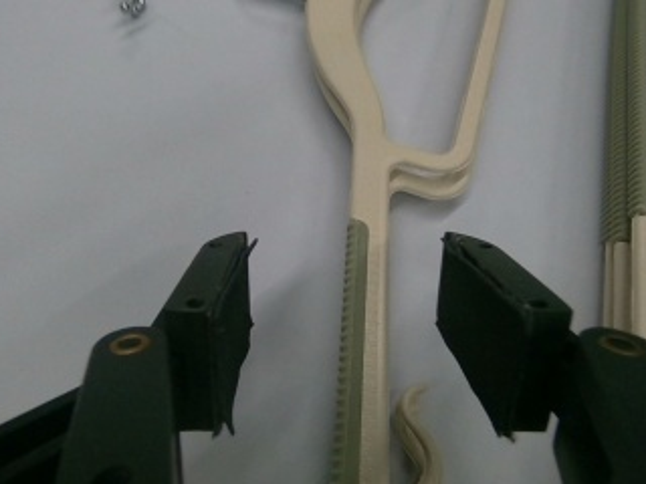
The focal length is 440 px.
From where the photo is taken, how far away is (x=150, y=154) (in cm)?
14.5

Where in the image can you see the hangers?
[368,303]

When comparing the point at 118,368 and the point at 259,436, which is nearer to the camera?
the point at 118,368

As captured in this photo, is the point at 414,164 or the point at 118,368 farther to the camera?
the point at 414,164

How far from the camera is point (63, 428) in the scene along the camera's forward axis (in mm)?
62

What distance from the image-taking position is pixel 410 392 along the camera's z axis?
11.7cm

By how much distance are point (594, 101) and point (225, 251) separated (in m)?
0.151

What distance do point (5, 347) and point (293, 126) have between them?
111 millimetres

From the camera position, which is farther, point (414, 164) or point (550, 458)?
point (414, 164)

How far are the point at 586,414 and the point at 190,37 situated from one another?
0.173m

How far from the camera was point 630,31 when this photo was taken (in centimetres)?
17.3

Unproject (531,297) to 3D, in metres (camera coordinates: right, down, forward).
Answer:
(0.034, 0.009, 0.072)

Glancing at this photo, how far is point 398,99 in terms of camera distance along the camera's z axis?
160 millimetres

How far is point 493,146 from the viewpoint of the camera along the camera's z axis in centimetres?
15.4

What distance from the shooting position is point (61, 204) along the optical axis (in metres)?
0.135

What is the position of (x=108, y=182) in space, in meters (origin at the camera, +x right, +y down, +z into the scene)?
(-0.070, -0.019, 0.139)

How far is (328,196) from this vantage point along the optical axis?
0.464 feet

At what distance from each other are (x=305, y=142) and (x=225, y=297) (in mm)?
88
